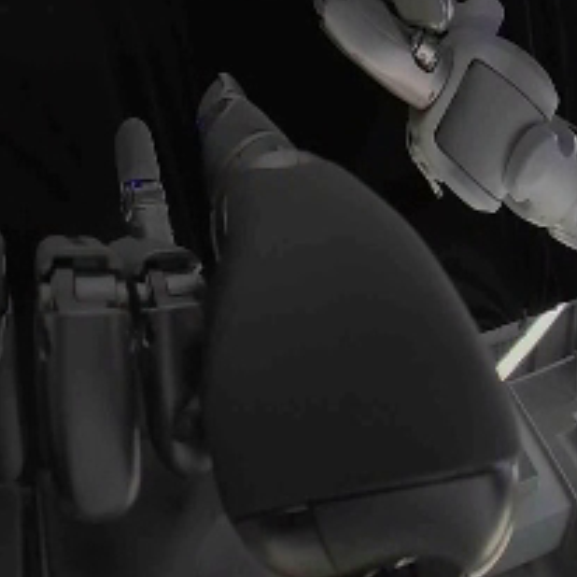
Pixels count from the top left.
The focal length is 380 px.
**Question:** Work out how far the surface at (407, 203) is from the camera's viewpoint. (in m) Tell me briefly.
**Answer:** The surface at (407, 203) has a depth from the camera of 1.17 m.

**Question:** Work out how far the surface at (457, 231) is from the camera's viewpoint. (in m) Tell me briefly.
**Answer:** The surface at (457, 231) has a depth from the camera of 1.24 m.

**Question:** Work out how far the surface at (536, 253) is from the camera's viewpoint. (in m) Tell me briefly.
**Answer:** The surface at (536, 253) has a depth from the camera of 1.31 m.

